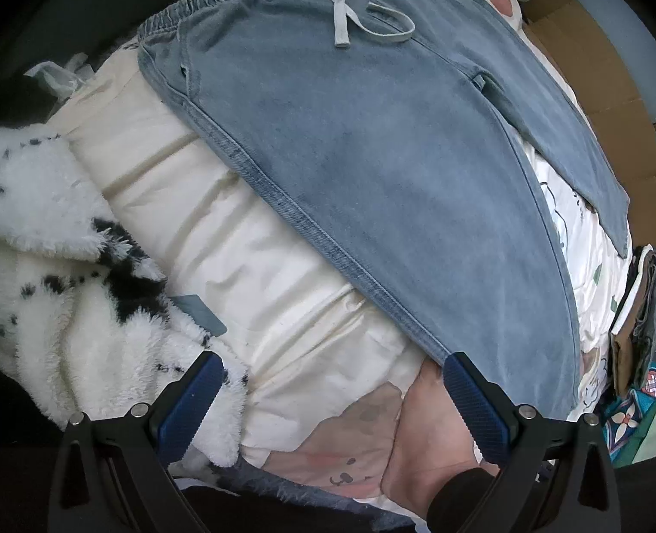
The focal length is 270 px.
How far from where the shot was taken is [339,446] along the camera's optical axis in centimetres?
23.1

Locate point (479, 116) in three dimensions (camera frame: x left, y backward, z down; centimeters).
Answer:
(-17.6, -23.8, -18.0)

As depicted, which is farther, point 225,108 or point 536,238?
point 536,238

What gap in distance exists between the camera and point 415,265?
0.228 meters

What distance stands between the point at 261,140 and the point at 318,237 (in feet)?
0.308

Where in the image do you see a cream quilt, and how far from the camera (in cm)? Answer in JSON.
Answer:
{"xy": [229, 231], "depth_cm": 20.5}

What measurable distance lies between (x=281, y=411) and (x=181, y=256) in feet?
0.515

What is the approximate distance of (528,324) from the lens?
0.268 m

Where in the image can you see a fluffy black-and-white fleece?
[53, 269]

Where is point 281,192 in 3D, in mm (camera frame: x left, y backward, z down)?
(36, -198, -58)

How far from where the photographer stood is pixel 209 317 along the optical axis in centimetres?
20.1

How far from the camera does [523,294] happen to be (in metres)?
0.262

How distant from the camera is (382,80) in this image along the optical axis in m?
0.214

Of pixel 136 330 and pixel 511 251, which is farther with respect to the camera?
pixel 511 251

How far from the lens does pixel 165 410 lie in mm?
65

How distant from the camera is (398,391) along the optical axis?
257 mm

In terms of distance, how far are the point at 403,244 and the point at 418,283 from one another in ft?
0.128

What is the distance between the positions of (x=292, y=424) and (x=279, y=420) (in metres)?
0.013
